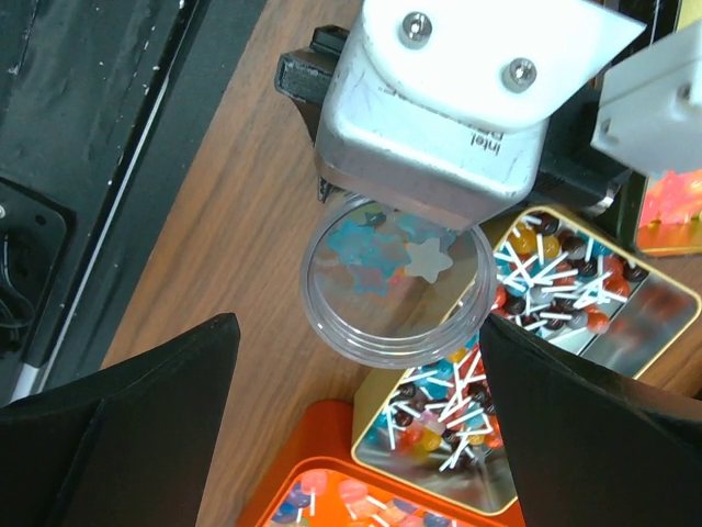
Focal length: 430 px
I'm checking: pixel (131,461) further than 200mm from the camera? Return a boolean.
False
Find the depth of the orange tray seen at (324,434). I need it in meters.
0.283m
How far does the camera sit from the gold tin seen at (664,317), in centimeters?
24.6cm
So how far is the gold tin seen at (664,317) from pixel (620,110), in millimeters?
225mm
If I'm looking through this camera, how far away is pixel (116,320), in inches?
12.3in
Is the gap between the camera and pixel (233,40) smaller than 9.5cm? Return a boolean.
False
